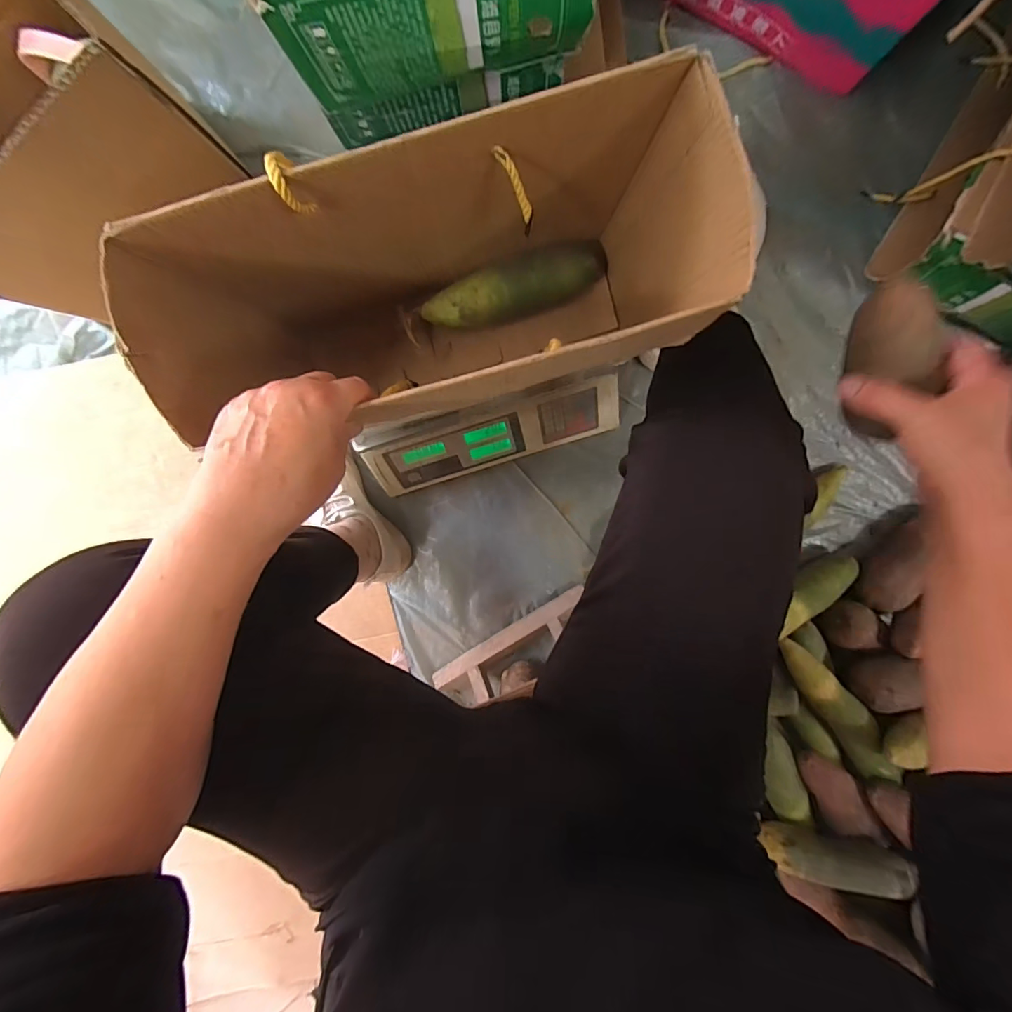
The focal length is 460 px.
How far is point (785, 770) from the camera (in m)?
0.604
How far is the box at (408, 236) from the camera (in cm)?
39.7
